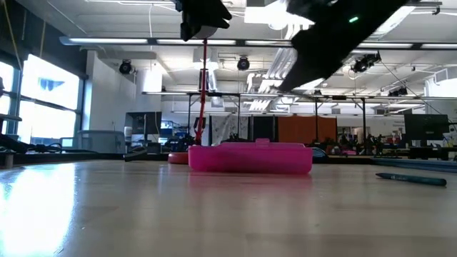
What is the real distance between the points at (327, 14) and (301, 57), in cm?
6.0
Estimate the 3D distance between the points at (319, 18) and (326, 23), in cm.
1.1
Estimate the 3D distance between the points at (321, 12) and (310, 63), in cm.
8.6
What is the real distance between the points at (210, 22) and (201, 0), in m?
0.045
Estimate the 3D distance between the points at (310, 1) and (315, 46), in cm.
9.1
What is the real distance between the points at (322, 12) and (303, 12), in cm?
2.5
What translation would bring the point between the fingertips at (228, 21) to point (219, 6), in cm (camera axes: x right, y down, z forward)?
-1.5, -1.8, -2.0
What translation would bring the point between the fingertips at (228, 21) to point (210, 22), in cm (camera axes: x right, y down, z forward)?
-3.4, -0.2, 0.8
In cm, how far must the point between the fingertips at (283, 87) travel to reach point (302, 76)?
4.0
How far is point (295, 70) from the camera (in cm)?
34.7
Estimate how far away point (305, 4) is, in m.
0.287
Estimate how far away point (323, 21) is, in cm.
29.6
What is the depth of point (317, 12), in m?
0.297
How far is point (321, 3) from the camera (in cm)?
28.6
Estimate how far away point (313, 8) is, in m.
0.288
